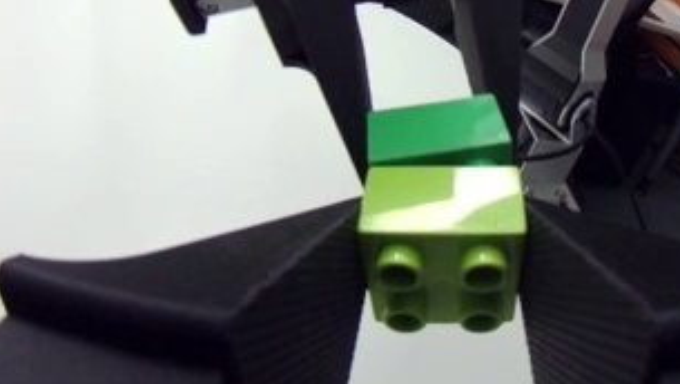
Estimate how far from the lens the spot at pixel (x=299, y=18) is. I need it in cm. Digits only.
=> 13.4
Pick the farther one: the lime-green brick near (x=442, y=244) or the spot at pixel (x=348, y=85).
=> spot at pixel (x=348, y=85)
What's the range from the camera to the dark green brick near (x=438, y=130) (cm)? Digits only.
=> 10.5
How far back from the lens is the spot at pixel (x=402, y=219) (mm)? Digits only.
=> 95
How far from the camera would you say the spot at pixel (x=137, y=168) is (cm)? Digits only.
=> 45.8
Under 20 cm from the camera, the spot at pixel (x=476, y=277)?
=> yes
